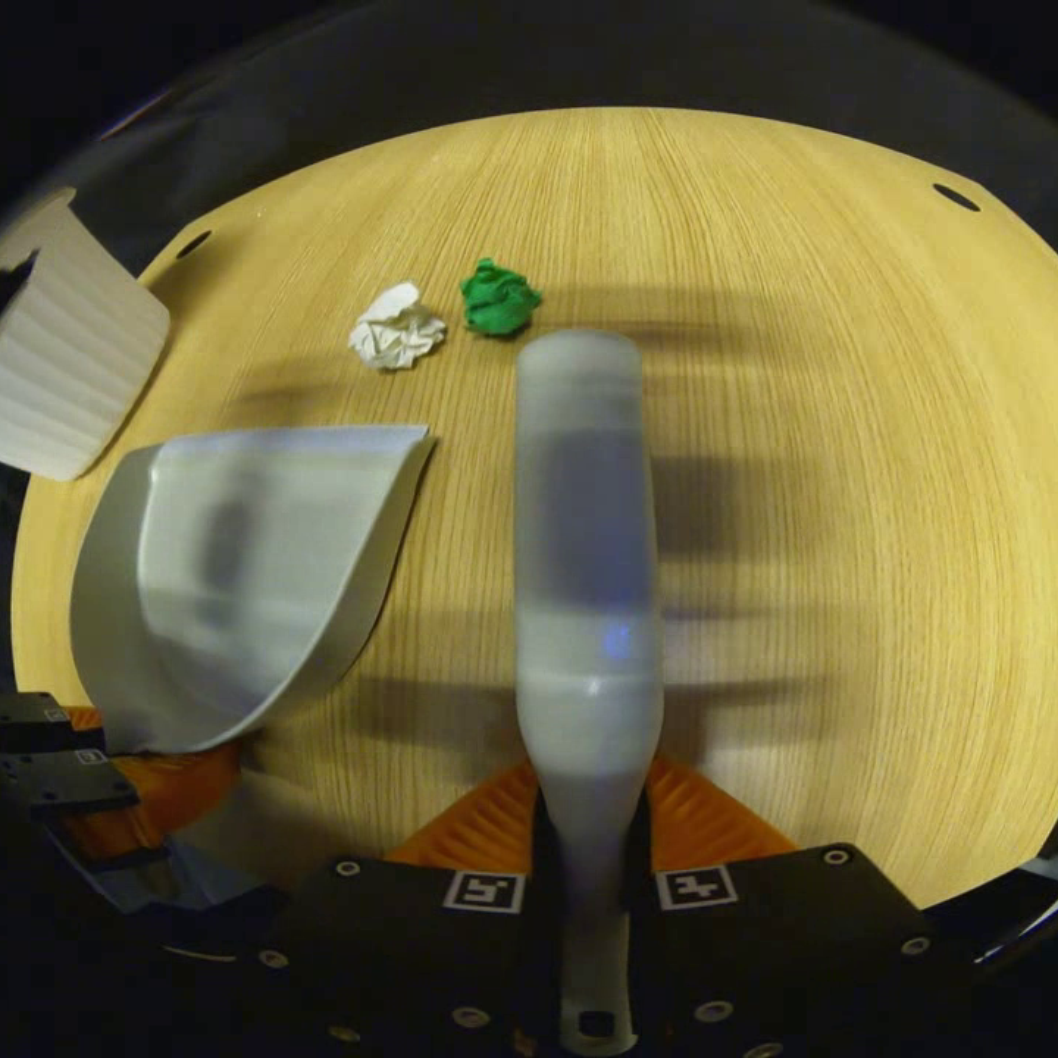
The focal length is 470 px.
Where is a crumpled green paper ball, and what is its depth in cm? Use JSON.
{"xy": [497, 296], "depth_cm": 17.0}
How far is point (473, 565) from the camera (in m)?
0.17
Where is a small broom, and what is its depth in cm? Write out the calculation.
Position in the image: (582, 588)
Edges: (516, 695), (663, 693)
Size in pixels = sqrt((663 - 516)**2 + (695 - 693)**2) = 147 px
Actual size ~ 3.4 cm
Distance = focal length * actual size / size in pixels = 470 * 3.4 / 147 = 10.9 cm
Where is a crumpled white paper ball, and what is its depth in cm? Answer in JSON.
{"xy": [396, 326], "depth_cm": 17.4}
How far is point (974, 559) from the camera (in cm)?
14.7
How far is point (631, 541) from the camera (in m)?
0.10
